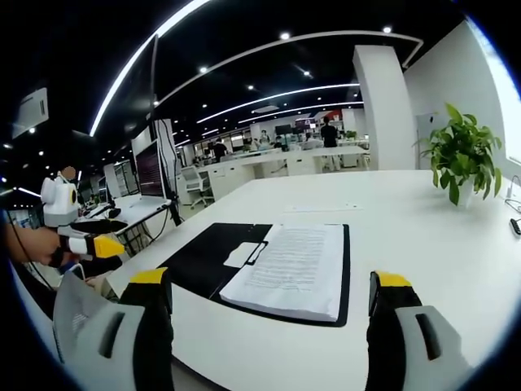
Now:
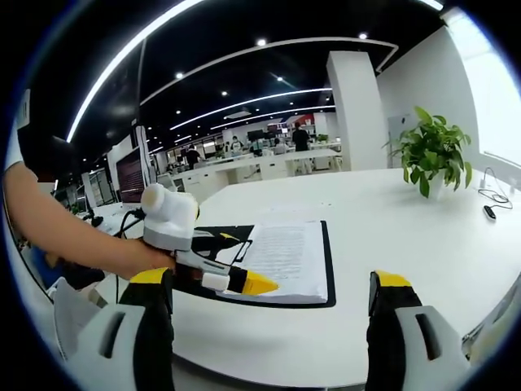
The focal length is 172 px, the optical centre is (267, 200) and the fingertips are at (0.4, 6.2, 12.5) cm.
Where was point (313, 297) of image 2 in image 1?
[322, 315]
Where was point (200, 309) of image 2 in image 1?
[204, 312]
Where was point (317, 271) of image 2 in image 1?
[331, 284]
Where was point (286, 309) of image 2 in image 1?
[292, 323]
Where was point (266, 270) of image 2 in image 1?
[277, 277]
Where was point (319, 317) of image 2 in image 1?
[327, 336]
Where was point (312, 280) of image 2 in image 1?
[324, 294]
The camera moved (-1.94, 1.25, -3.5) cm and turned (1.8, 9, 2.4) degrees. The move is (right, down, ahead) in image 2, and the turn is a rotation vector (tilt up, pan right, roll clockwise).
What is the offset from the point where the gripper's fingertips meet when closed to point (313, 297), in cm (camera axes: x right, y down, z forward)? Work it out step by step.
Match in image 1: (322, 315)
Lens distortion: too large to triangulate
Depth by eye: about 24.8 cm
Right of the camera: about 7.7 cm
Down from the camera: about 16.3 cm
Offset = (right, down, depth) - fingertips = (7.7, 16.3, 24.8) - (0.4, 6.2, 12.5) = (7.3, 10.1, 12.3) cm
Is that point where the fingertips would close? no
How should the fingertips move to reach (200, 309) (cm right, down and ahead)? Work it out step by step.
Match in image 1: (204, 312)
Lens distortion: large, but it mostly cancels out here
With the camera's turn undone = (204, 312) rotated by (-1.8, -9, -2.4) degrees = (175, 332)
Disparity in x = 175 - 200 = -25 px
Pixels from centre = 175 - 267 = -92 px
Depth = (focal length * move right - pixels from centre * move ahead) / disparity = (172 * (-1.94) - (-92) * (-3.5)) / (-25) = (-333.68 - 322) / (-25) = -655.68 / (-25) = 26.2 cm
Right of the camera: about -12.7 cm
Down from the camera: about 21.0 cm
Offset = (right, down, depth) - fingertips = (-12.7, 21.0, 26.2) - (0.4, 6.2, 12.5) = (-13.1, 14.8, 13.7) cm
Is that point where the fingertips would close? no
